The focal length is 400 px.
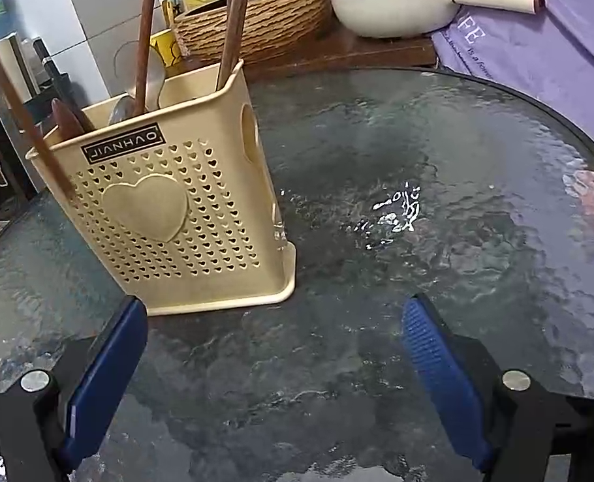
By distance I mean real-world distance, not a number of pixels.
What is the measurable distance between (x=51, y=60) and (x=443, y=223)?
3.531 ft

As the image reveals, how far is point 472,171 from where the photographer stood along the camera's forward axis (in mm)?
347

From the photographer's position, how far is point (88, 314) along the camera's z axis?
1.053 feet

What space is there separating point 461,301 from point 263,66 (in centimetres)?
67.7

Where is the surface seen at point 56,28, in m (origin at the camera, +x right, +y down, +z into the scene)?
(-0.630, -0.541, 0.803)

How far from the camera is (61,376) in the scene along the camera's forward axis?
0.078m

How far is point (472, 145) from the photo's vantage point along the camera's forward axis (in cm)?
37.9

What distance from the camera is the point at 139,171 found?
0.220 metres

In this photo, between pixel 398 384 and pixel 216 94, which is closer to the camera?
pixel 216 94

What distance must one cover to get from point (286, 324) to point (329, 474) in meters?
0.111

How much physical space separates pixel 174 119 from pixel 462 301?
0.684 feet

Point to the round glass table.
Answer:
(405, 227)

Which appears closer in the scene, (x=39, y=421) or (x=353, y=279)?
(x=39, y=421)

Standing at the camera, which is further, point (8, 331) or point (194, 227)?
point (8, 331)

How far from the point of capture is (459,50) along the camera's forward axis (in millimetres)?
640

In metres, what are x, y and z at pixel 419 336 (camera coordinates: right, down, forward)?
(0.034, 0.027, 0.108)

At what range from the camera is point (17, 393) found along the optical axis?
6.6 cm

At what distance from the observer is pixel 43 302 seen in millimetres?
348

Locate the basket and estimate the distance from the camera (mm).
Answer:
[170, 201], 233 mm
